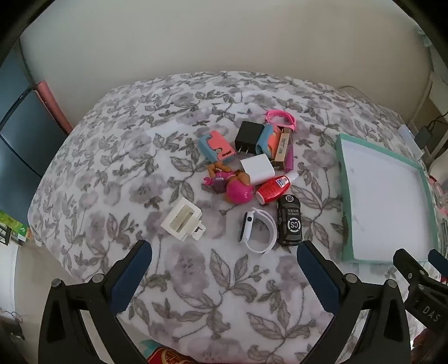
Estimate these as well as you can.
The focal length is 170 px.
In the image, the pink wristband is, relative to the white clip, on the right.
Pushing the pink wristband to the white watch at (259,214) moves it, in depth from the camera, closer
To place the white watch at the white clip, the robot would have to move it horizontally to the left in the image.
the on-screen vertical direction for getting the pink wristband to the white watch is down
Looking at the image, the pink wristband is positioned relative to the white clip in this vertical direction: up.
